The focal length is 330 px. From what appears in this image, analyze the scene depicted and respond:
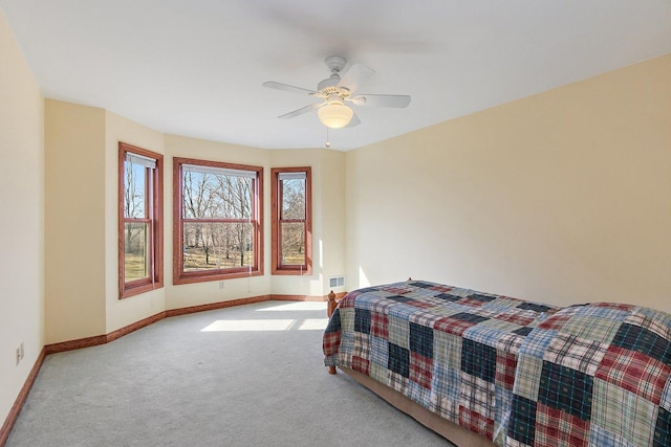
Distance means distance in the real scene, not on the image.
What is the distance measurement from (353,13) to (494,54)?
1.15 metres

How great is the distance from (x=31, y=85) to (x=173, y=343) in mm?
2689

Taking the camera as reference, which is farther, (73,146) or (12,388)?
(73,146)

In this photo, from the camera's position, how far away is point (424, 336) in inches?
82.4

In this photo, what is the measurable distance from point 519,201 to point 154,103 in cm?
379

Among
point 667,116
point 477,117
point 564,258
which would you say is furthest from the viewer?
point 477,117

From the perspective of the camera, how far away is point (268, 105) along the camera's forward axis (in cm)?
342

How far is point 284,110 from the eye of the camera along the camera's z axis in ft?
11.7

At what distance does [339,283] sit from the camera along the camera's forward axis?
218 inches

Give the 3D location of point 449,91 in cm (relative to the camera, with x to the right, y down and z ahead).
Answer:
(106, -123, 309)

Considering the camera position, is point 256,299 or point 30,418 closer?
point 30,418

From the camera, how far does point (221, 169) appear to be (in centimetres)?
497

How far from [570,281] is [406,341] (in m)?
1.76

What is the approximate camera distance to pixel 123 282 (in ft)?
12.5

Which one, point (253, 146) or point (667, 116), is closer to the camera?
point (667, 116)

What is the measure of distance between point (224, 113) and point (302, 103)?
923 mm

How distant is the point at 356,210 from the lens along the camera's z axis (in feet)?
17.7

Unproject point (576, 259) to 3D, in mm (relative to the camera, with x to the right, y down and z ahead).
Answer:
(2088, 309, 2885)

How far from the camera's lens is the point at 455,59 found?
8.19 ft

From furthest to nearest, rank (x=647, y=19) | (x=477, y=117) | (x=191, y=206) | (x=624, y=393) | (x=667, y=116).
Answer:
(x=191, y=206) → (x=477, y=117) → (x=667, y=116) → (x=647, y=19) → (x=624, y=393)

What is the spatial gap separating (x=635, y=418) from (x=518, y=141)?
8.68ft

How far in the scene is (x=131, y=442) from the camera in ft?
6.50

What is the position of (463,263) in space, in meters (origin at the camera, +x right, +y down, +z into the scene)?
(1.46, 0.45, 3.78)
